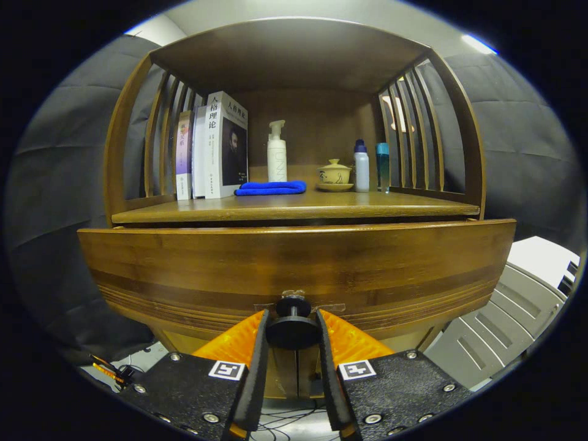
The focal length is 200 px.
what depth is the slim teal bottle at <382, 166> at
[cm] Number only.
44.4

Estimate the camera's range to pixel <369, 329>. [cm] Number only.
14.9

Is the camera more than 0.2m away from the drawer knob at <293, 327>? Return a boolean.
false

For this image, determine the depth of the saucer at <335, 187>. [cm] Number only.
42.2

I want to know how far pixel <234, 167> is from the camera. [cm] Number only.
42.1

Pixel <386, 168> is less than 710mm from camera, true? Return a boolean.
true

